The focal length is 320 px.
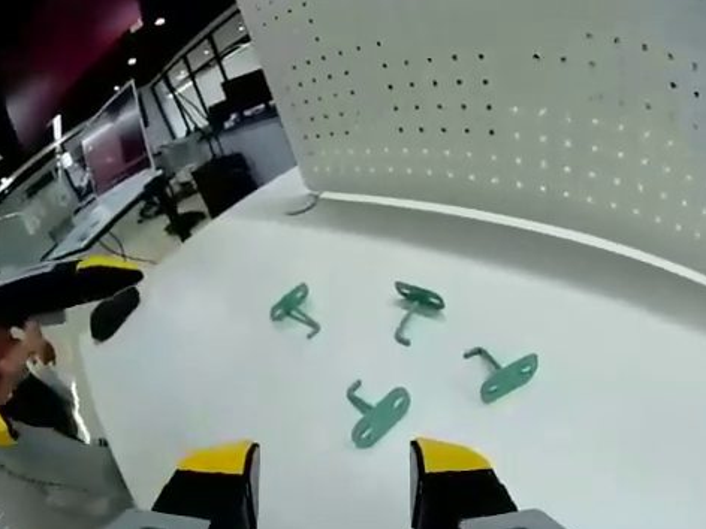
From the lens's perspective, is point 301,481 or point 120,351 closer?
point 301,481

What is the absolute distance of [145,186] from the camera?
554 millimetres

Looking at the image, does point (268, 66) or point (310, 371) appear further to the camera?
point (268, 66)

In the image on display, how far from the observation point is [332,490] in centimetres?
14.8

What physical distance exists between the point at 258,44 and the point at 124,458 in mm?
508

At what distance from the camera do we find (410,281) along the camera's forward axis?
0.923 feet

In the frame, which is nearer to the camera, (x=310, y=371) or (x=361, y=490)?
(x=361, y=490)

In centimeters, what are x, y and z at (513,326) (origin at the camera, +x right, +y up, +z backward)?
(12.1, -4.4, -21.2)

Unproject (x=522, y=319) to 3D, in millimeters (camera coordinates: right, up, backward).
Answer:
(130, -39, -214)

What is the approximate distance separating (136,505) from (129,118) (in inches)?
28.96

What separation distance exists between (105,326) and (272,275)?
25.9 cm

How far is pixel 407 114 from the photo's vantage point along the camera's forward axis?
0.31m

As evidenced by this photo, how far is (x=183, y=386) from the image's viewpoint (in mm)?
239

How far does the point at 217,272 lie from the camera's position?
385 millimetres

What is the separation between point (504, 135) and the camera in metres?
0.26

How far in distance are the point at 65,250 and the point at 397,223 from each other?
686mm

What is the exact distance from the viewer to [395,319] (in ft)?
0.82
